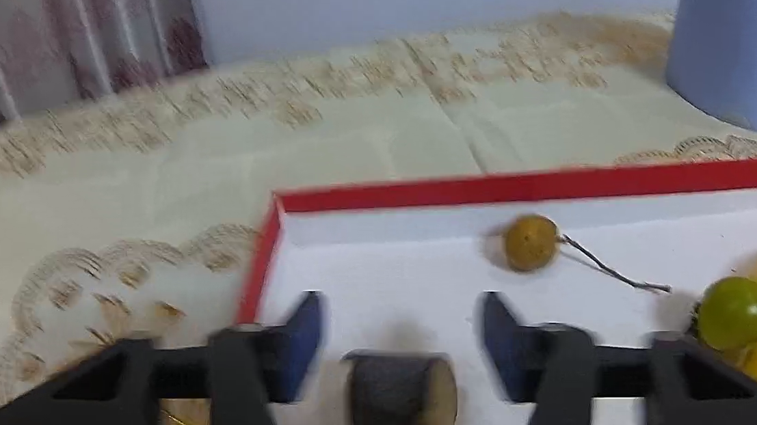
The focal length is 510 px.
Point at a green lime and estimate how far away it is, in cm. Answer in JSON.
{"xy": [735, 310], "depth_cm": 17.5}
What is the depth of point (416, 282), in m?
0.23
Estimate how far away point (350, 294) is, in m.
0.23
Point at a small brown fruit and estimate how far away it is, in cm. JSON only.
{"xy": [530, 242], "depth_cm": 22.7}
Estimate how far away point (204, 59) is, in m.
1.17
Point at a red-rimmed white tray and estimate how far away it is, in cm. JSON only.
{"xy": [401, 261], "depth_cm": 24.6}
